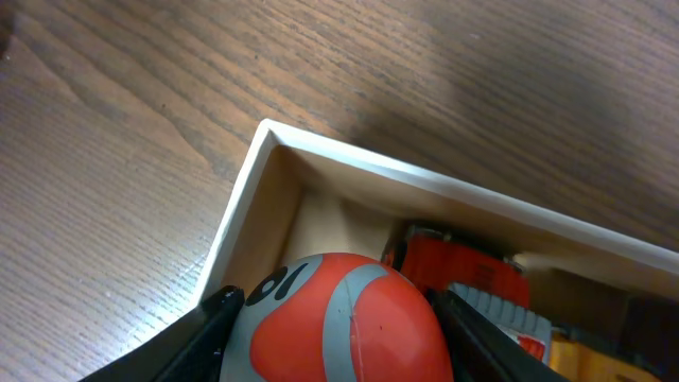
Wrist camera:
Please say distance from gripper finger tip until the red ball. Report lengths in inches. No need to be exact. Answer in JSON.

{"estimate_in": 1}

